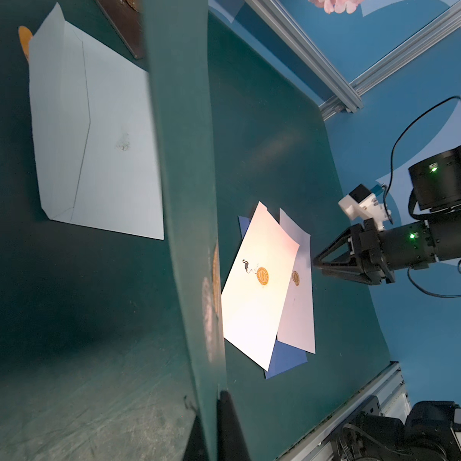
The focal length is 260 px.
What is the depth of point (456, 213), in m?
0.316
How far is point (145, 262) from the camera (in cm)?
26.4
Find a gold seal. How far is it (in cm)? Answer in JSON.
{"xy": [262, 274], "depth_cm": 38.3}
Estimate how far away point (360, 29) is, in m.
0.565
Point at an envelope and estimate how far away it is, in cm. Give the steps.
Position in the image: (90, 101)
Endpoints: (83, 31), (104, 229)
Apparent span = sqrt((104 - 83)^2 + (229 - 31)^2) = 199 px
True span: about 20.8 cm
Distance from the camera = focal length * true span / apparent span = 260 * 20.8 / 199 = 27.2 cm
